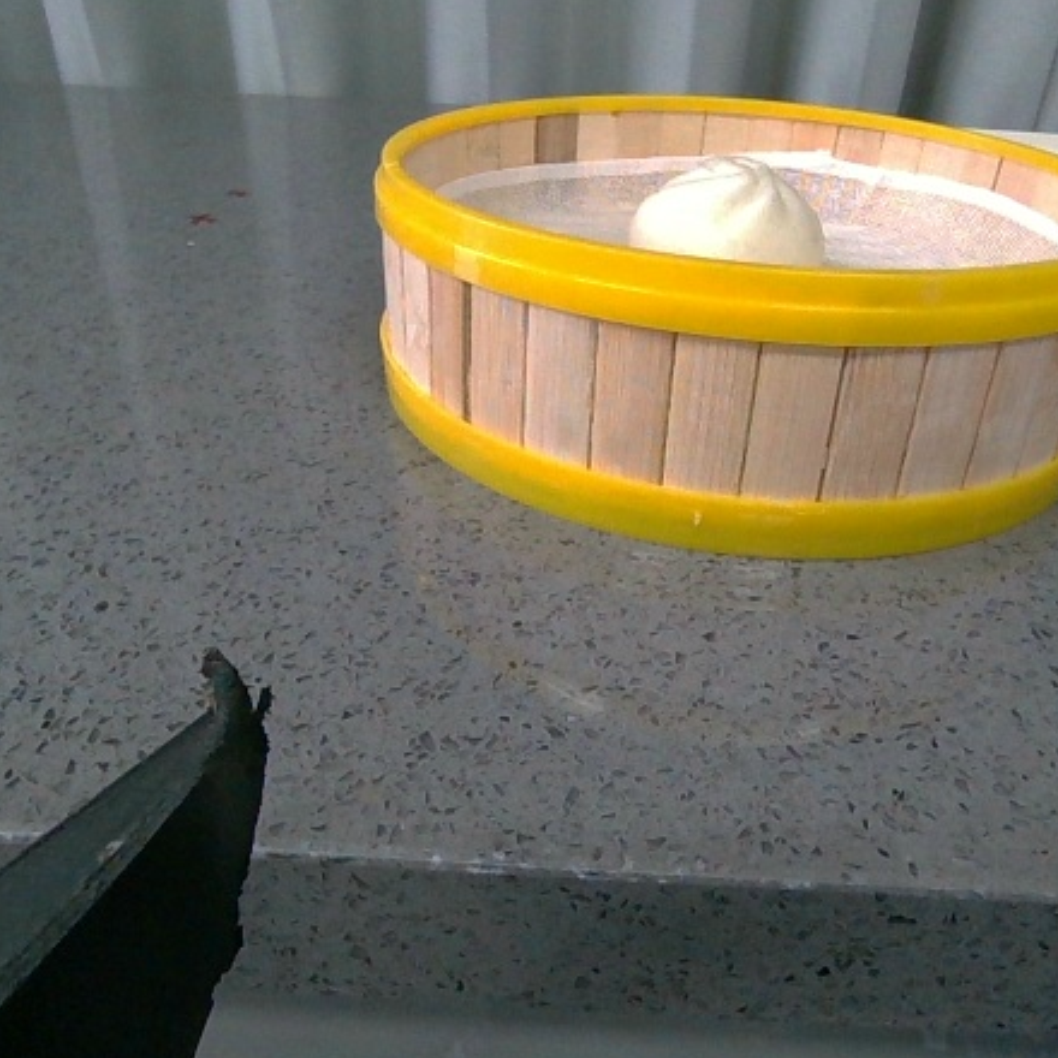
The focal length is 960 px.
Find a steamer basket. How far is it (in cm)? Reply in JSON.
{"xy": [761, 409], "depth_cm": 20.6}
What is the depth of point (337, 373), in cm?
30.3
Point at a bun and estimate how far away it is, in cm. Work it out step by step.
Location: (727, 207)
Endpoints: (648, 199), (818, 218)
Size in the image = √((818 − 648)² + (218 − 199)²) = 171 px
Real size ≈ 5.0 cm
Depth = focal length × real size ÷ size in the image = 960 × 5.0 ÷ 171 = 28.1 cm
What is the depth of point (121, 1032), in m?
0.074
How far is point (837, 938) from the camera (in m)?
0.155
